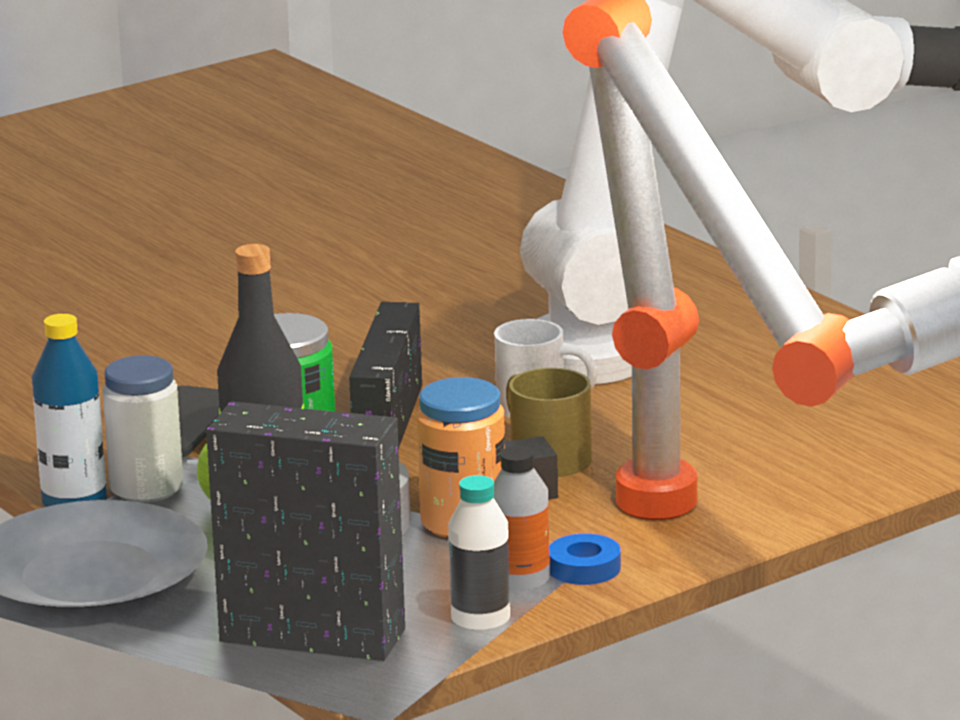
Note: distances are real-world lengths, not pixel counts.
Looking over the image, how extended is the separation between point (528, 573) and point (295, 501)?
0.261 metres

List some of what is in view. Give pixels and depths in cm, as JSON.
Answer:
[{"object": "mug", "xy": [553, 413], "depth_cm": 344.6}]

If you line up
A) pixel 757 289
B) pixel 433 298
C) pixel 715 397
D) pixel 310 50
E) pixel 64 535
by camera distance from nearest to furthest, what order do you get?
pixel 757 289 → pixel 64 535 → pixel 715 397 → pixel 433 298 → pixel 310 50

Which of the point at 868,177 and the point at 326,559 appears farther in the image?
the point at 868,177

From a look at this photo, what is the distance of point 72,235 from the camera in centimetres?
408.8

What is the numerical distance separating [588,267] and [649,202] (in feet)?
1.129

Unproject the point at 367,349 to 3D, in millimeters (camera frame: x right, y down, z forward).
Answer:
(-110, -10, 3535)

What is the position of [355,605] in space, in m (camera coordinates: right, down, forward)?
(-0.107, 0.212, 3.127)

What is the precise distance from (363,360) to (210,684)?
5.218ft

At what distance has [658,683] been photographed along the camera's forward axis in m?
4.983

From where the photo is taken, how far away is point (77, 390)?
3383mm

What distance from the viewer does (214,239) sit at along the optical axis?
4065 millimetres

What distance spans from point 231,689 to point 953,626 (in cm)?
102.0

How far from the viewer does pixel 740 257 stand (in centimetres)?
305.5

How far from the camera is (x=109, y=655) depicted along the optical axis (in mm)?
5100

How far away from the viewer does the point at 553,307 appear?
3680 mm

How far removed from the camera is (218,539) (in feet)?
10.302

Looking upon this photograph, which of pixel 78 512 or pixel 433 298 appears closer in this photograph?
pixel 78 512
